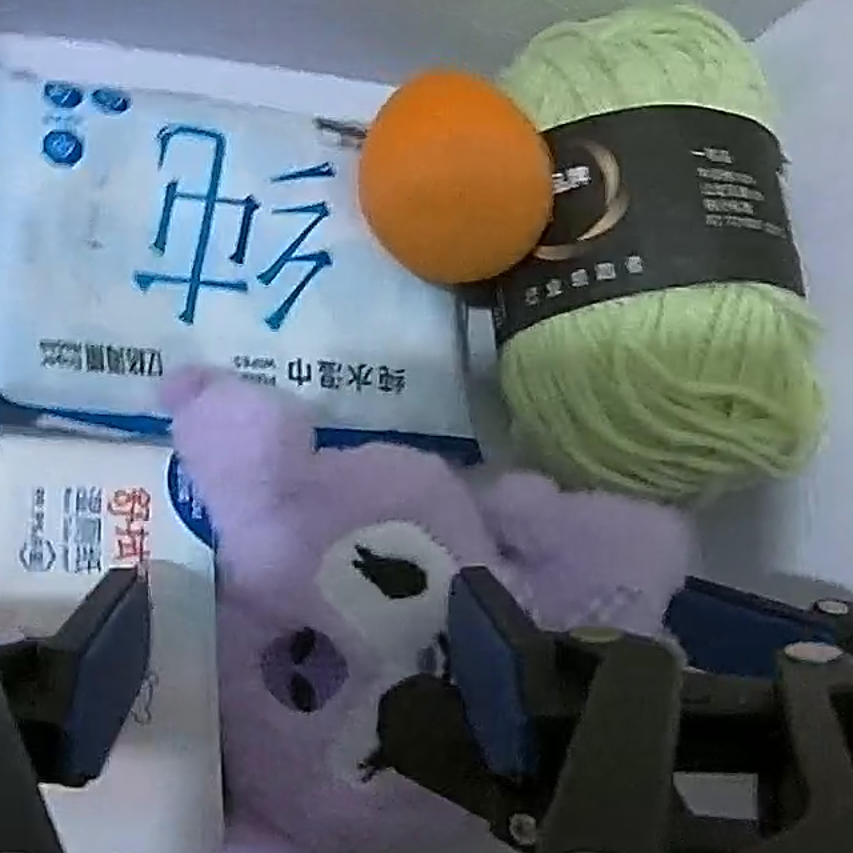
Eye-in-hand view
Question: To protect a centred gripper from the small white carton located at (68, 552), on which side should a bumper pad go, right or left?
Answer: left

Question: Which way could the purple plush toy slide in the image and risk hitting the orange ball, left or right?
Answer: right

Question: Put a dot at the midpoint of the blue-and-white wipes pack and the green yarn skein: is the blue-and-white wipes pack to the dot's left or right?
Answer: left

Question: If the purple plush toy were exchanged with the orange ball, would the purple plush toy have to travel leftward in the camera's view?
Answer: no

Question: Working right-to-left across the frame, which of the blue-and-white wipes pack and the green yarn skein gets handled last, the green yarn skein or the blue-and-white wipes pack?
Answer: the blue-and-white wipes pack

